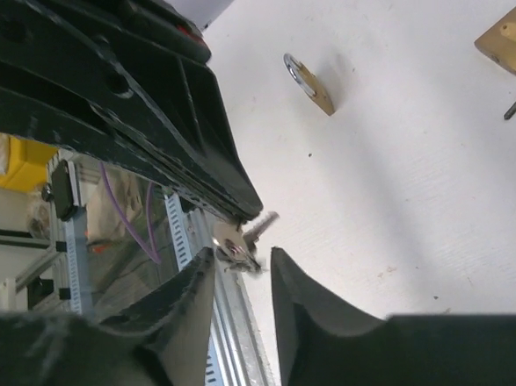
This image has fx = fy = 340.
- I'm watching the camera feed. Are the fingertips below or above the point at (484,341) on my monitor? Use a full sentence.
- The fingertips appear above the point at (484,341) in the picture.
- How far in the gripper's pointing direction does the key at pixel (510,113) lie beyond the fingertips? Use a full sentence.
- The along-axis distance from the fingertips to the key at pixel (510,113) works out to 215 mm.
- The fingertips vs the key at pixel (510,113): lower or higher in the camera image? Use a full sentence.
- In the camera image, the fingertips appear lower than the key at pixel (510,113).
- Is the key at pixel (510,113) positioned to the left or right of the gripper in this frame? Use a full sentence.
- To grasp the key at pixel (510,113), the jaws have to slide right.
